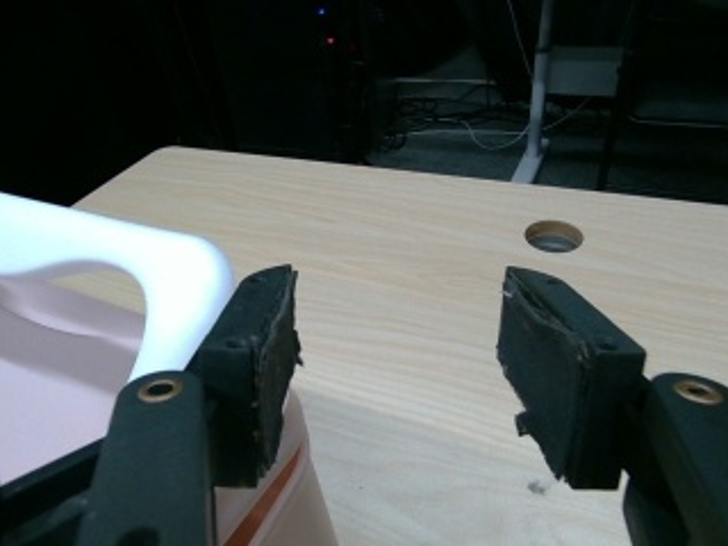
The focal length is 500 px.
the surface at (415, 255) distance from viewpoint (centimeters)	44.7
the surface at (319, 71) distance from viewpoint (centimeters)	161.1
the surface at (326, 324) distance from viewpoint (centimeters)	39.4
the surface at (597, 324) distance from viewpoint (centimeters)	7.6
